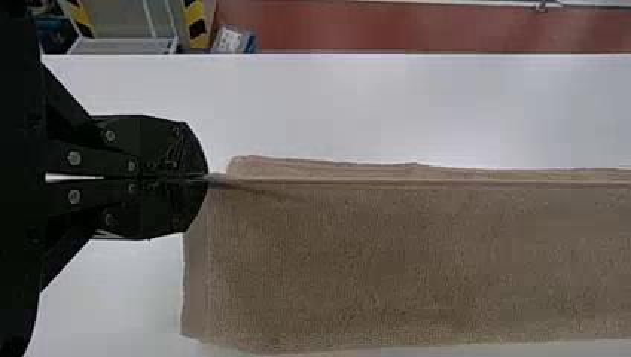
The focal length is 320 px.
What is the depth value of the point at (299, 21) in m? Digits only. 2.39
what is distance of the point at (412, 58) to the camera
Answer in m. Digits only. 0.51
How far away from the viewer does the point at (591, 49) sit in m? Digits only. 2.42
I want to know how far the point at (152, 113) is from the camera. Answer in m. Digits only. 0.39
